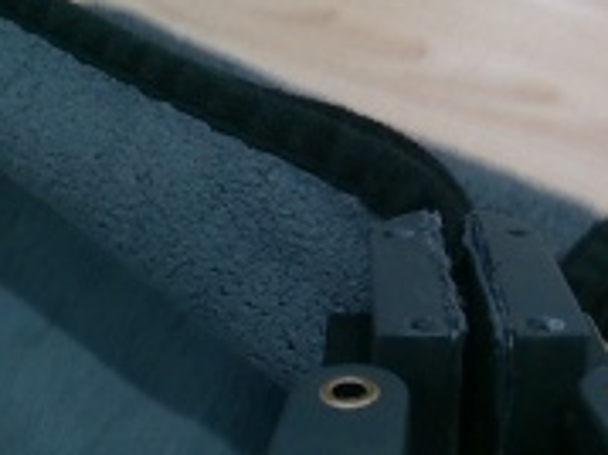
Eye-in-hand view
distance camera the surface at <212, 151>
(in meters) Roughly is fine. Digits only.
0.14
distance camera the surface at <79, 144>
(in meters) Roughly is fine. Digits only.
0.16
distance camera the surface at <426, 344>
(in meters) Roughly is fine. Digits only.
0.08
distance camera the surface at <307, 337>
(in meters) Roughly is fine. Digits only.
0.11
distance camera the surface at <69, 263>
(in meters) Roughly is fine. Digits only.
0.21
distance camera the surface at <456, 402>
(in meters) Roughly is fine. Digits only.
0.08
